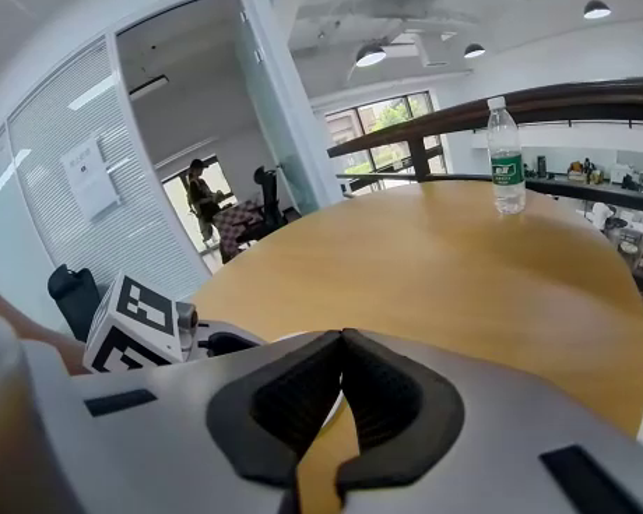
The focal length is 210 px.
In the depth comparison of the point at column 420, row 74 and the point at column 222, row 224, the closer one is the point at column 222, row 224.
Along the camera's viewing axis, the point at column 358, row 102 is 14 ft out.
Of the point at column 443, row 169 and the point at column 210, row 69, the lower depth value goes to the point at column 210, row 69.
Of the point at column 322, row 182 and the point at column 442, row 85, the more distant from the viewpoint is the point at column 442, row 85.
